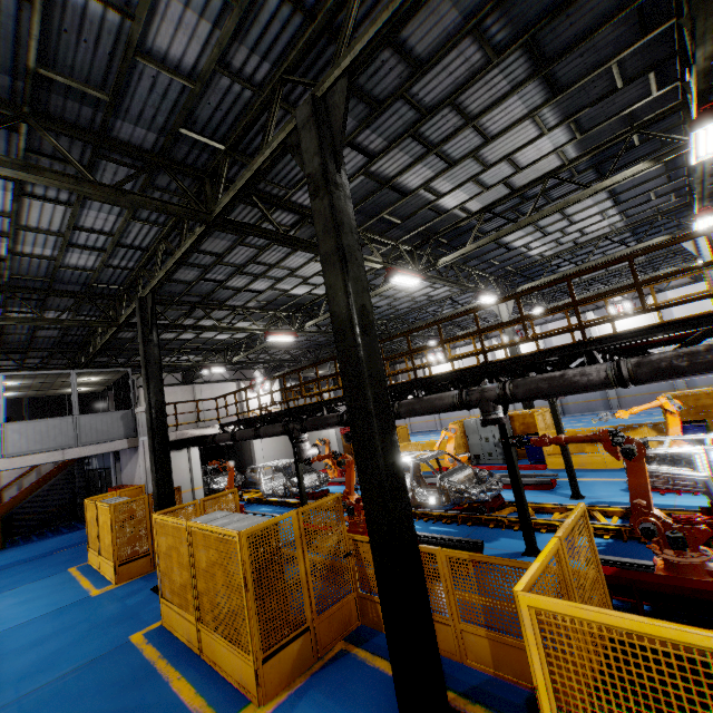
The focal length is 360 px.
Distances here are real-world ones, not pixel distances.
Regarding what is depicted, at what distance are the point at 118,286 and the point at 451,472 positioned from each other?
12429 millimetres

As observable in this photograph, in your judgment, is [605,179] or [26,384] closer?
[605,179]

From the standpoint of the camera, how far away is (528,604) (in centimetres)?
241

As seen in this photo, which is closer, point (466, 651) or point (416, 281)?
point (466, 651)

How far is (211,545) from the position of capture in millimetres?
6102

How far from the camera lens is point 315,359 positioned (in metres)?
28.6

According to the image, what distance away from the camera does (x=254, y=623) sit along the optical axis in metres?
5.02

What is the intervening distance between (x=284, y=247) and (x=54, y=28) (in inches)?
280

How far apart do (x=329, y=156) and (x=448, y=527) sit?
9.61 meters

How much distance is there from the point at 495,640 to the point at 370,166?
29.5ft

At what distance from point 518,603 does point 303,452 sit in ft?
33.9

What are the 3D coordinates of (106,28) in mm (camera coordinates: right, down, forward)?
(-3308, -4339, 4715)

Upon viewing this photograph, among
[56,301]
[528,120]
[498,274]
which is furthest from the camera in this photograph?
[498,274]

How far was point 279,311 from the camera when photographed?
1762 centimetres

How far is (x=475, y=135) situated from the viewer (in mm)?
7969

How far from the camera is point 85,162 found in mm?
6781

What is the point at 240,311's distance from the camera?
16109 mm

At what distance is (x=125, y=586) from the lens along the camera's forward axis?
10.0 m

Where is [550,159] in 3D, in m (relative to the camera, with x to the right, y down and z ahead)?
(5.12, -5.18, 9.39)

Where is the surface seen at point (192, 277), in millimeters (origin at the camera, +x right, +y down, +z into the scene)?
(-5740, -2744, 12453)

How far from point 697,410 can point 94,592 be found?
20.3 m

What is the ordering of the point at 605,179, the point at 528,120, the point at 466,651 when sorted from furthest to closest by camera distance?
the point at 605,179, the point at 528,120, the point at 466,651

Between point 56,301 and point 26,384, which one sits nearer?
point 56,301
